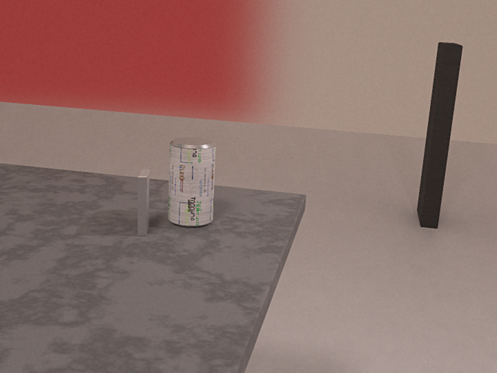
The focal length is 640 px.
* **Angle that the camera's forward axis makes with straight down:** 75 deg
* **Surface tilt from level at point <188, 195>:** 90 deg
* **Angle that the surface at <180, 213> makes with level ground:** 90 deg
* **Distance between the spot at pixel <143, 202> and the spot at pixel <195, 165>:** 9cm
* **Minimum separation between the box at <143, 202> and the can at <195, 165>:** 3cm
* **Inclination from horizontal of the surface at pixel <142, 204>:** 90 deg
